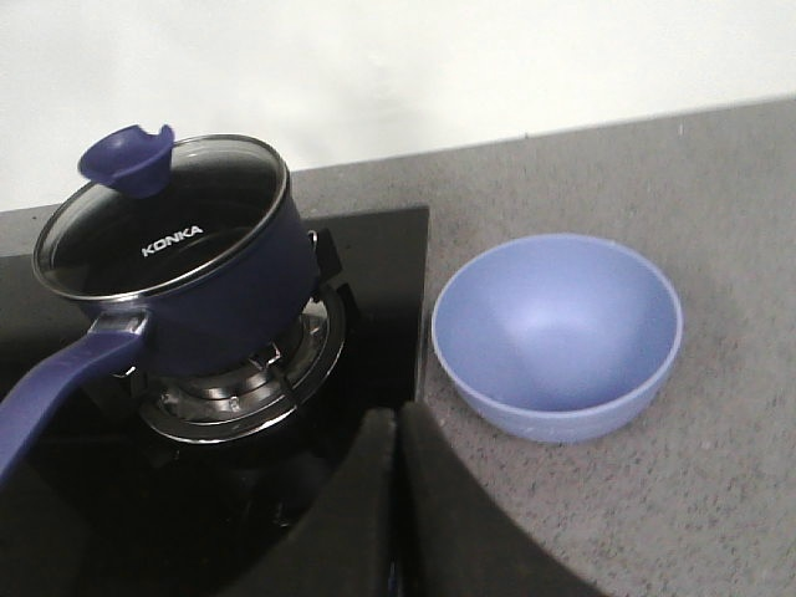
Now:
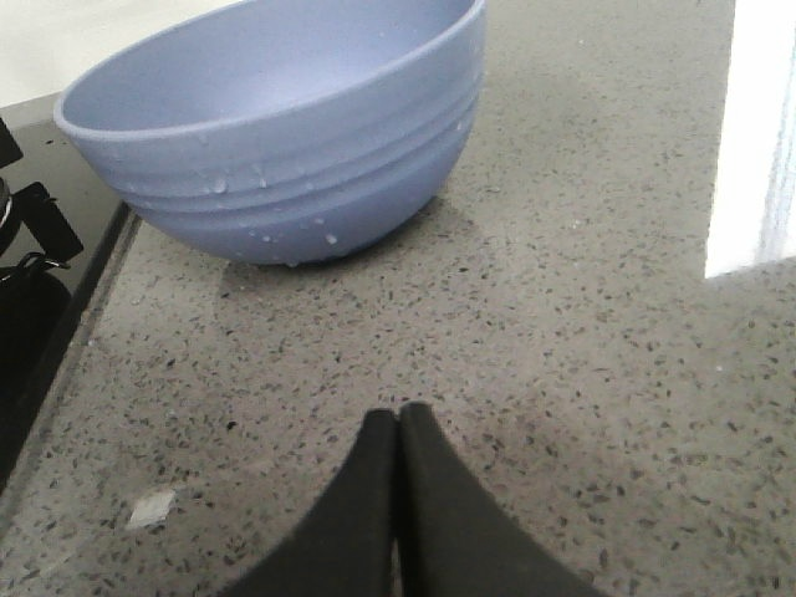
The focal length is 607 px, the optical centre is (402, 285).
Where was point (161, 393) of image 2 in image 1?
hidden
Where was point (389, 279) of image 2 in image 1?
[593, 454]
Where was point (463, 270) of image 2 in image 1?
[637, 462]
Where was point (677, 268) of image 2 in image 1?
[760, 498]
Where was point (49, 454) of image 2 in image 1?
hidden
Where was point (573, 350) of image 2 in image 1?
[694, 539]
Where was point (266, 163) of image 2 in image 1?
[556, 429]
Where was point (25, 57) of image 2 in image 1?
[310, 144]
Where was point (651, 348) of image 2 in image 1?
[734, 550]
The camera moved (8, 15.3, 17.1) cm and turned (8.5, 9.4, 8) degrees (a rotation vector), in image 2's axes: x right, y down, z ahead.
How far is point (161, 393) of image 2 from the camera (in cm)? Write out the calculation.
In image 1: hidden, so can't triangulate
Depth ≈ 19.1 cm
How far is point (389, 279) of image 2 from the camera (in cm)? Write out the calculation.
In image 1: (593, 454)
Lens distortion: small
Without the rotation = (593, 454) rotated by (-8.5, -9.4, -8) degrees = (523, 524)
Shift in y = 524 − 279 = 245 px
Pixels from centre = 524 − 285 = 239 px
Depth = (focal length × move down − pixels from centre × move ahead) / shift = (607 × 15.3 − 239 × 17.1) / 245 = (9287.1 − 4086.9) / 245 = 5200.2 / 245 = 21.2 cm
